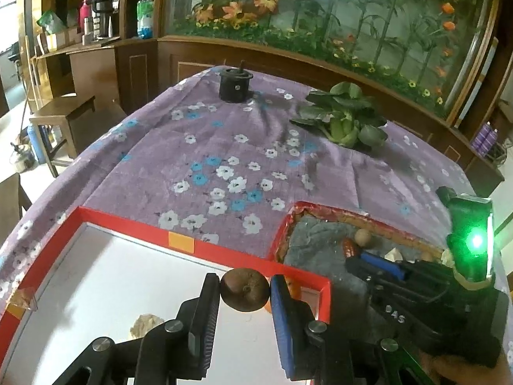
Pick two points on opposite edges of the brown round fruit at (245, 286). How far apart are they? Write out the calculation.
True span ≈ 2.2 cm
Opposite edges: (245, 268), (245, 312)
Apparent span = 312 − 268 = 44 px
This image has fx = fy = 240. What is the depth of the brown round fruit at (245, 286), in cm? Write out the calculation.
Depth = focal length × true span ÷ apparent span = 240 × 2.2 ÷ 44 = 12.0 cm
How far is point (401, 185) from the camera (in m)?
0.357
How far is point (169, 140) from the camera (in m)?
0.336
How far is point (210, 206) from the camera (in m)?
0.270
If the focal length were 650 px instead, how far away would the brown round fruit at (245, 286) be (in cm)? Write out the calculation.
Depth = focal length × true span ÷ apparent span = 650 × 2.2 ÷ 44 = 32.5 cm
